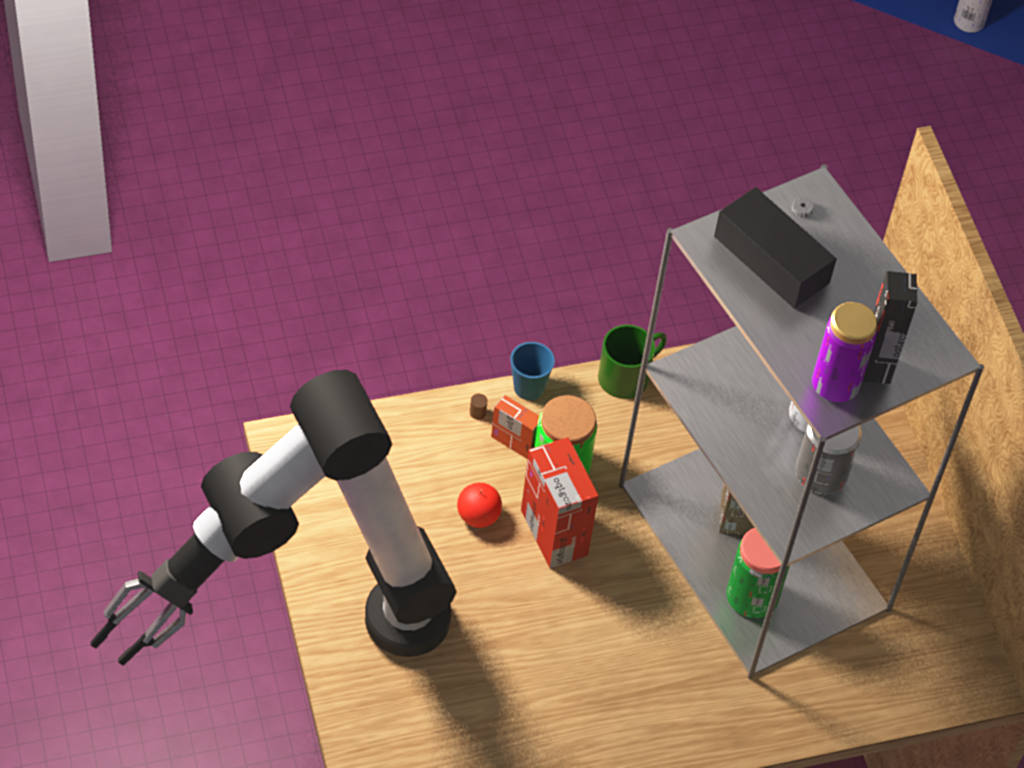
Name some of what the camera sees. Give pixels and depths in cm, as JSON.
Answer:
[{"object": "box", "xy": [559, 502], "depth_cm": 371.2}]

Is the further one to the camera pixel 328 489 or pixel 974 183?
pixel 974 183

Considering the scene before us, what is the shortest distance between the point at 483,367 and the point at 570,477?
49.38 inches

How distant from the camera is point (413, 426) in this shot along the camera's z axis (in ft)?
13.027

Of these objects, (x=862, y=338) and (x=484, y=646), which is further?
(x=484, y=646)

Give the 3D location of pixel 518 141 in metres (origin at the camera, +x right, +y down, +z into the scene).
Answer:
(0.013, -0.496, 5.298)

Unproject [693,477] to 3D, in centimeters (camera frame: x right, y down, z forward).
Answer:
(27.6, 14.2, 394.3)

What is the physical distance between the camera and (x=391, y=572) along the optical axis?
3.579 m

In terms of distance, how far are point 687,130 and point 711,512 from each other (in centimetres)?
160.6

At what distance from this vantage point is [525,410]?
12.794ft

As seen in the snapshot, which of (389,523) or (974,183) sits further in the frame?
(974,183)

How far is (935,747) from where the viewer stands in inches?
164.61

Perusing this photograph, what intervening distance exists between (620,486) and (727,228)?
0.668 metres

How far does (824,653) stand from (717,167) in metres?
1.718

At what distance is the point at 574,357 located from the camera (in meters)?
5.000

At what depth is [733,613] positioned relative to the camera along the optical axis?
381.3 centimetres

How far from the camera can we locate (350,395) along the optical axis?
323.7 centimetres

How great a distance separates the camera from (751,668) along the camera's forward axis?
12.256ft
